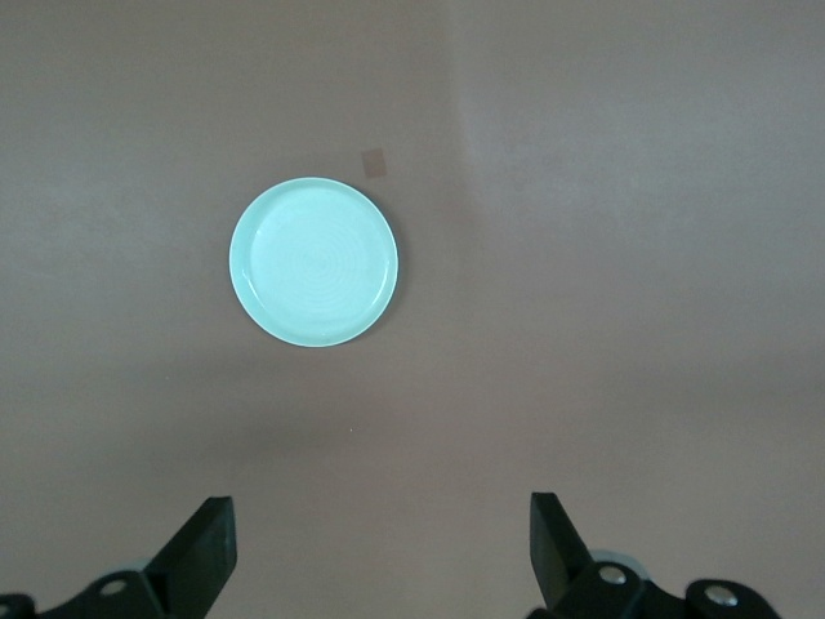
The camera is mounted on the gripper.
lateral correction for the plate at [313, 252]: left
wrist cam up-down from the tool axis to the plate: up 9.7 centimetres
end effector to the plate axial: 40.4 centimetres
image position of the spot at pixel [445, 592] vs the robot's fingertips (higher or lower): lower
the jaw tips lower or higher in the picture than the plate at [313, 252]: lower
